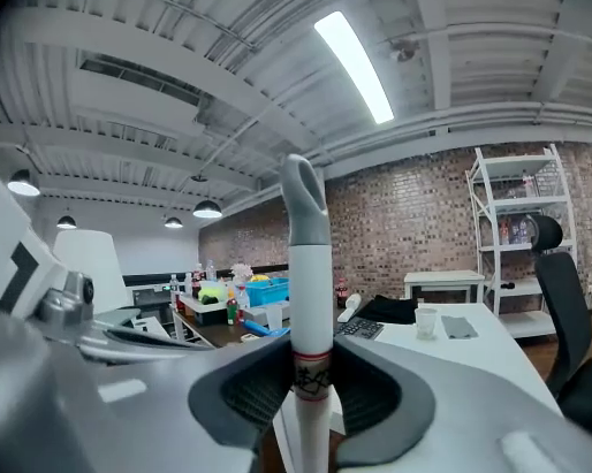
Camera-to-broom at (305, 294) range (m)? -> 0.08 metres
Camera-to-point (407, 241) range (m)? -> 2.01 metres
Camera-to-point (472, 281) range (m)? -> 1.09 metres
